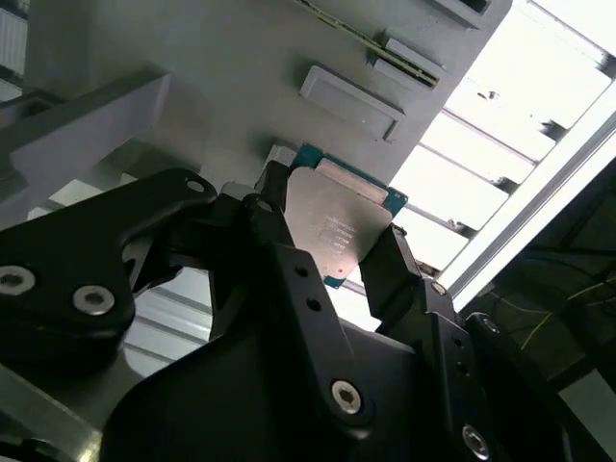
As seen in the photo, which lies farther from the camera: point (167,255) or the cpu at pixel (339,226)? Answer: The cpu at pixel (339,226), by depth.
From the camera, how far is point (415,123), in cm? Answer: 21.6cm or so.
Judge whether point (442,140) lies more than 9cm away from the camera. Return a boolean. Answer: True
